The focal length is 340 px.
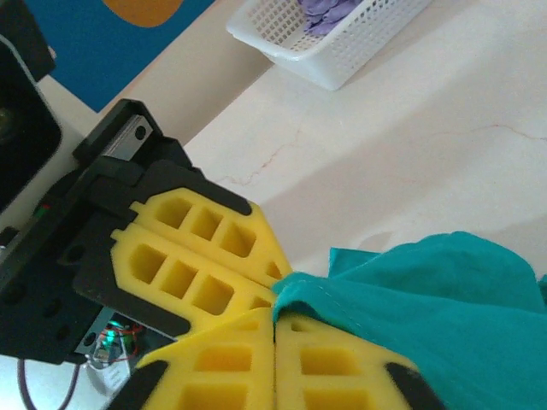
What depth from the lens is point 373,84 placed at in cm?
47.7

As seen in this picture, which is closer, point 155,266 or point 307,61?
point 155,266

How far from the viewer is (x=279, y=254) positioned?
0.111 m

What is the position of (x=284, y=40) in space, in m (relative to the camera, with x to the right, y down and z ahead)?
(0.023, -0.306, 0.622)

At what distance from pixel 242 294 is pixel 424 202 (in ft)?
1.005

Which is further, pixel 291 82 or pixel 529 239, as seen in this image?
pixel 291 82

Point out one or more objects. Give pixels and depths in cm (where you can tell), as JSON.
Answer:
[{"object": "basket", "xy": [342, 51], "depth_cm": 44.6}, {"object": "t-shirt", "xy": [427, 299]}]

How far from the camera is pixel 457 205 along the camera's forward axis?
0.336 meters

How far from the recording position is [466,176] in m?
0.347

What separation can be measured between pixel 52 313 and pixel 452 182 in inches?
14.20

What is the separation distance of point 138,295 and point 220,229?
0.032m

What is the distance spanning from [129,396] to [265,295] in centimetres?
5.4

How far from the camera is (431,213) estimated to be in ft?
1.132

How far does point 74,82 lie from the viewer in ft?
1.814

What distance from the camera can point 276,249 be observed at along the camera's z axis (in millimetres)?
111

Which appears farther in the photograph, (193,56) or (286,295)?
(193,56)

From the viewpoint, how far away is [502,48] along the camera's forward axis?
402mm

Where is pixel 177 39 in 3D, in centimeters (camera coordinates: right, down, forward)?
(-16.9, -29.7, 59.8)
